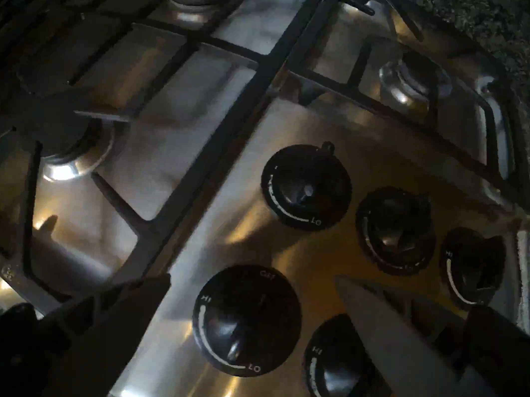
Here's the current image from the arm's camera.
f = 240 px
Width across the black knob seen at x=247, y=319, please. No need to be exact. roughly 7 cm
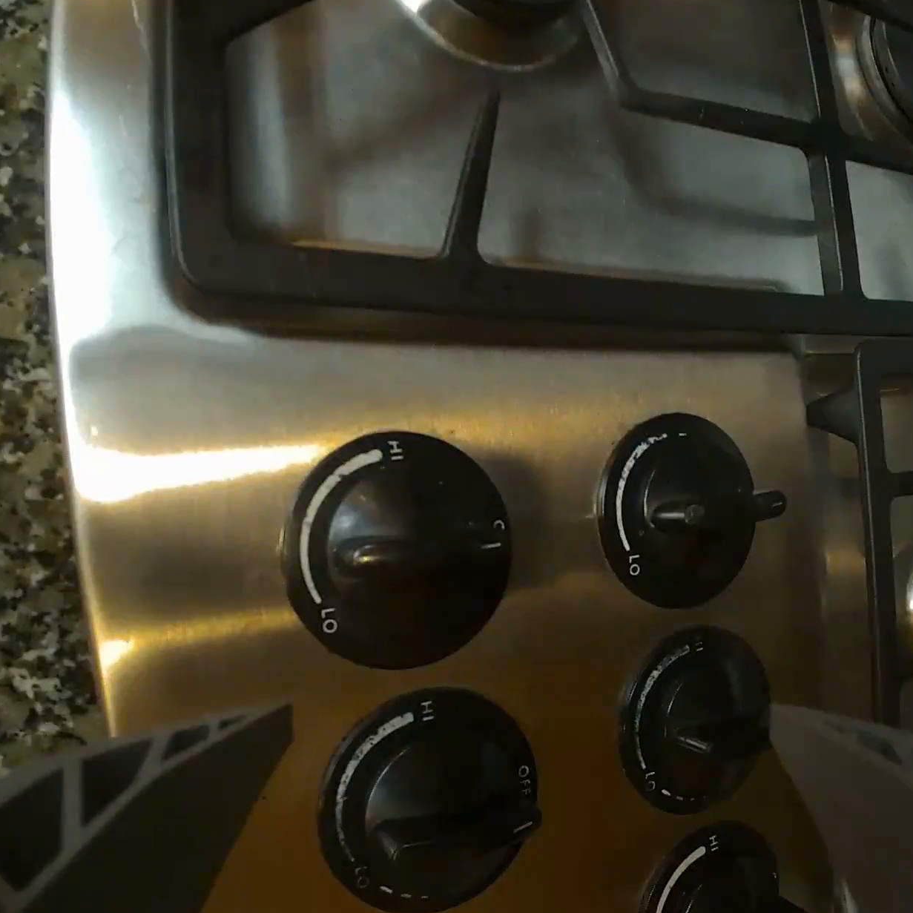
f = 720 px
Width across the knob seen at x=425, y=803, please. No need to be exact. roughly 7 cm
